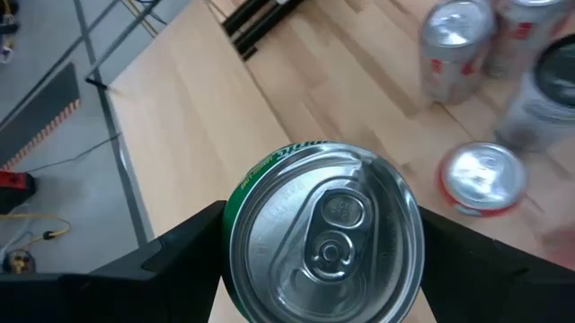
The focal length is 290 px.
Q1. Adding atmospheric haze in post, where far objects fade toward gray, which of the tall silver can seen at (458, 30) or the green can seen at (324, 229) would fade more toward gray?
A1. The tall silver can

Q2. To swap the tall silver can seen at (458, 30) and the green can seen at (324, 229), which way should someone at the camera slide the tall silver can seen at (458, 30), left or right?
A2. Left

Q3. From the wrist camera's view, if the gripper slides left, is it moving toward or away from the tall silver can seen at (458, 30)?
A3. Away from

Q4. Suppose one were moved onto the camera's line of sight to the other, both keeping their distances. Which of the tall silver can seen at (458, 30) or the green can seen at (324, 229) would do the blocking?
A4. The green can

